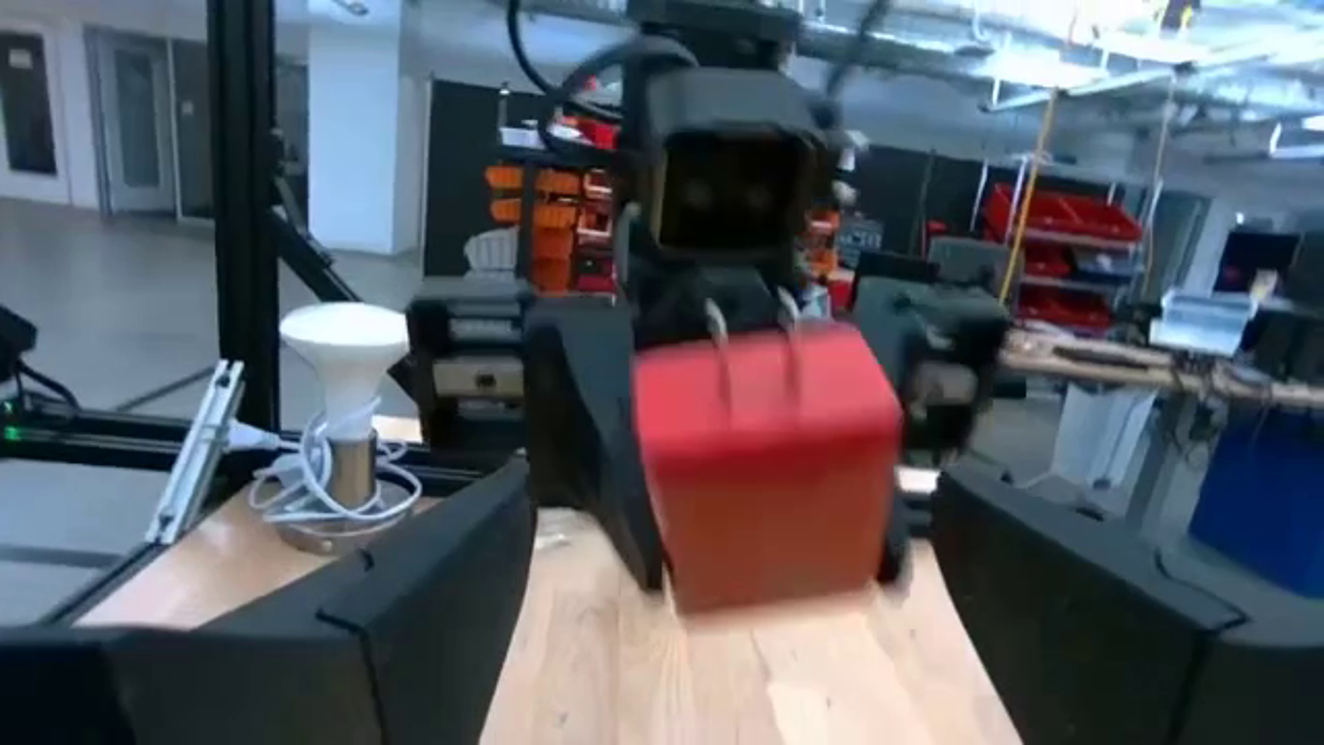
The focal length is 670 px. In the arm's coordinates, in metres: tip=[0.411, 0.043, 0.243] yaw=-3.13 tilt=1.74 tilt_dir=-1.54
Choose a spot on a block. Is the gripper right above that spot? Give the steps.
Block: at (766, 466)
Where the gripper would land: (731, 491)
Gap right in the image ≈ 0.006 m
Gap up in the image ≈ 0.006 m
Image right, in the arm's axes = (cos(yaw), sin(yaw)) = (cos(-3.13), sin(-3.13)) = (-1.000, -0.012)
Image up, in the arm's axes = (-sin(yaw), cos(yaw)) = (0.012, -1.000)
Move = gap right × image right + gap up × image up = 0.006 × (-1.000, -0.012) + 0.006 × (0.012, -1.000) = (-0.006, -0.006) m
Target = tip + move = (0.411, 0.043) + (-0.006, -0.006) = (0.405, 0.037) m
Distance to move = √((-0.006)² + (-0.006)²) = 0.008 m
Lined up (within 0.02 m)? 0.008 < 0.02, so yes
